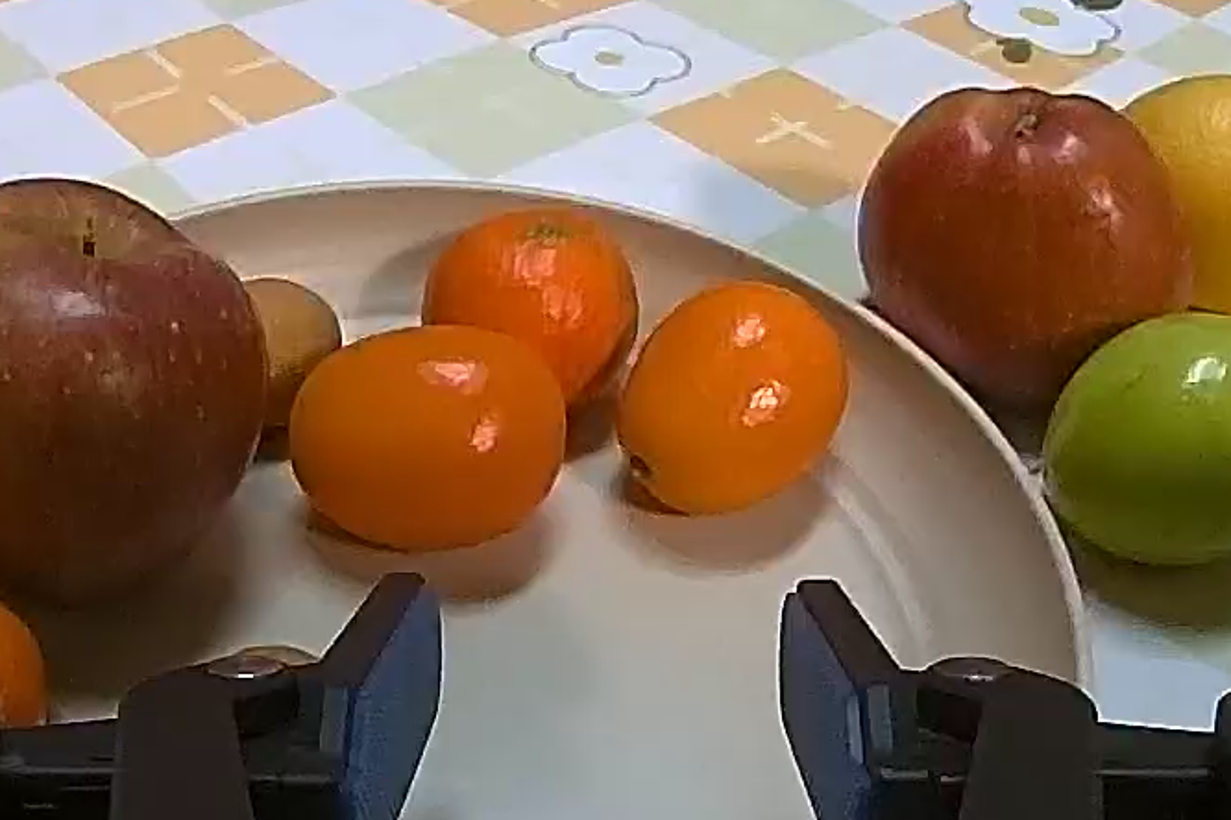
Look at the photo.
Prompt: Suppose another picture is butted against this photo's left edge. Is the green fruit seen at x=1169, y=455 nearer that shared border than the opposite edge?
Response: No.

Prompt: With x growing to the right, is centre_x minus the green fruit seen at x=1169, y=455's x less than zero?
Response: Yes.

